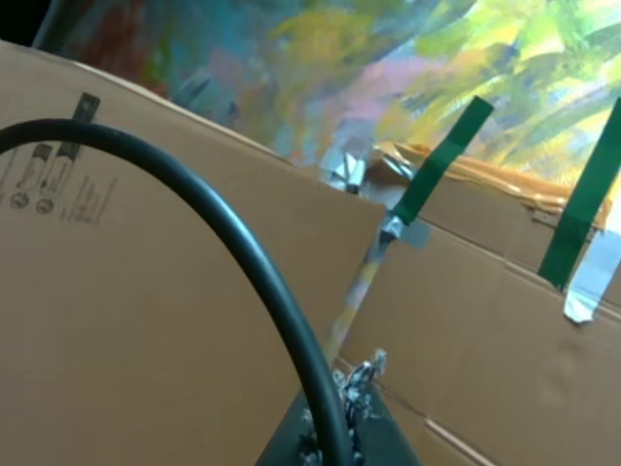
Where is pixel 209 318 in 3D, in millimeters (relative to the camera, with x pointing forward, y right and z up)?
(788, -142, -120)

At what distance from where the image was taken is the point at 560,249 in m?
0.878

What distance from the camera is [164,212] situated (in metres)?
0.655

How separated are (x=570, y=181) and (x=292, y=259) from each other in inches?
19.06

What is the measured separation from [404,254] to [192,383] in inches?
17.69

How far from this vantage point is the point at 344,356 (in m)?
1.068

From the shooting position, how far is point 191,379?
32.11 inches

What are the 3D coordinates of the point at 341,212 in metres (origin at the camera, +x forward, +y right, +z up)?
(0.916, 0.053, 0.034)

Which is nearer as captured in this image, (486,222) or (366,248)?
(486,222)

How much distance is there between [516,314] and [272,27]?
90.0cm

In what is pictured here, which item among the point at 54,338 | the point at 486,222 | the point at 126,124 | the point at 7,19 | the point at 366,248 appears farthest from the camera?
the point at 7,19

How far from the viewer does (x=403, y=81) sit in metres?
1.103

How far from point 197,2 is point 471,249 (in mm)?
1078

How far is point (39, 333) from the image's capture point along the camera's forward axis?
0.601 meters

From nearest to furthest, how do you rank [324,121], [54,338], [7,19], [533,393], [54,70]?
[54,70] → [54,338] → [533,393] → [324,121] → [7,19]

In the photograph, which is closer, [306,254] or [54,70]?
[54,70]

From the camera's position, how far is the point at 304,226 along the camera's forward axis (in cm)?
85.4

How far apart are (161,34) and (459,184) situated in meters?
1.073

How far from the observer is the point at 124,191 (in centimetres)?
60.4

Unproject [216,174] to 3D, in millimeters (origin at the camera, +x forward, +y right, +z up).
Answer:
(682, -116, 73)

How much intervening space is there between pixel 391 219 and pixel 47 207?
65.5cm

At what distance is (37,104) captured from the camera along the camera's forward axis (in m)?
0.504

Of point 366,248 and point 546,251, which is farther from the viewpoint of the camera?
point 366,248
